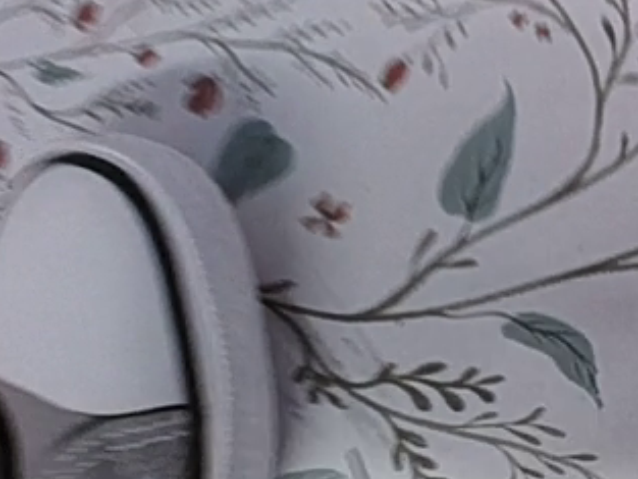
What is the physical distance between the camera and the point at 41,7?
0.685 feet

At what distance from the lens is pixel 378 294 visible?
15.9cm

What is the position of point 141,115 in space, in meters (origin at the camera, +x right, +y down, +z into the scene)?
(-0.050, -0.034, 0.188)

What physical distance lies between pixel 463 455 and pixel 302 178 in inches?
2.97

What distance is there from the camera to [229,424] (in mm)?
137

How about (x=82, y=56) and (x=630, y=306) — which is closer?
(x=630, y=306)

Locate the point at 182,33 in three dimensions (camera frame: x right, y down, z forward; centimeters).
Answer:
(-3.9, -5.7, 18.7)

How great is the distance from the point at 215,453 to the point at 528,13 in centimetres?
12.2

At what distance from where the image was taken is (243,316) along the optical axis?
14.2cm

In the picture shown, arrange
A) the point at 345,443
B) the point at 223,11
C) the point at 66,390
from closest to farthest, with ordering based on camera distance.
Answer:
the point at 66,390, the point at 345,443, the point at 223,11

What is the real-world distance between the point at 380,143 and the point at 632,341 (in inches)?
2.91

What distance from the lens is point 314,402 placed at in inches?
6.31

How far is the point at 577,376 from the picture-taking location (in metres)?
0.141

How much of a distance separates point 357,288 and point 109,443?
0.218ft

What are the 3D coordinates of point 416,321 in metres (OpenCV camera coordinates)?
(0.022, 0.018, 0.155)

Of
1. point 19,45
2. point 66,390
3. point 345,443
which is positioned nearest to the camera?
point 66,390

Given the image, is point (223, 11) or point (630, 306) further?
point (223, 11)

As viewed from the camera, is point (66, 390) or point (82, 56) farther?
point (82, 56)

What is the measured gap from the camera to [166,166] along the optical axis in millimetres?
144

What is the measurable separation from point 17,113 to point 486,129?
14.5 cm

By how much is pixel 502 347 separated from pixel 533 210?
31 millimetres

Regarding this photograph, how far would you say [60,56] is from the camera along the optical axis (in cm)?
20.2

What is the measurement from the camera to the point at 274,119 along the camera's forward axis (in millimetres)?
173
